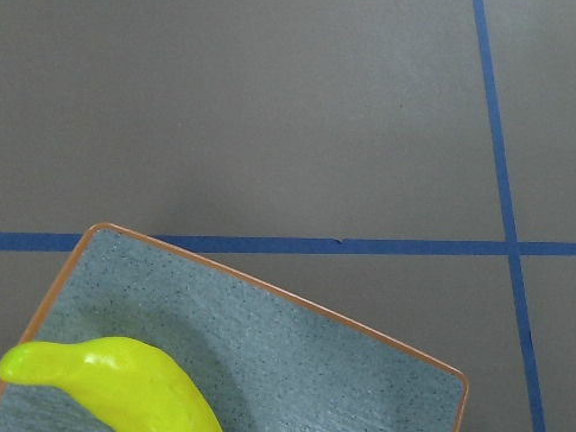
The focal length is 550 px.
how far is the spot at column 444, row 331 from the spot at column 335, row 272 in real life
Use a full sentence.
The spot at column 335, row 272 and the spot at column 444, row 331 sit about 8.6cm from each other.
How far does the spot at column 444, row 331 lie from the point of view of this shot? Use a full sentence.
The camera's distance to the spot at column 444, row 331 comes out to 36.3cm.
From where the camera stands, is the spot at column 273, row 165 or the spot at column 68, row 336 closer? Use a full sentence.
The spot at column 273, row 165 and the spot at column 68, row 336 differ in depth, and the closer of them is the spot at column 68, row 336.
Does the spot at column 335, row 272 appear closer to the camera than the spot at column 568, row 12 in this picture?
Yes.
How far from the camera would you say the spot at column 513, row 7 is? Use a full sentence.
The photo places the spot at column 513, row 7 at a depth of 45.5cm.
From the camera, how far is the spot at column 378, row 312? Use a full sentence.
In this image, the depth of the spot at column 378, row 312 is roughly 35.4cm.
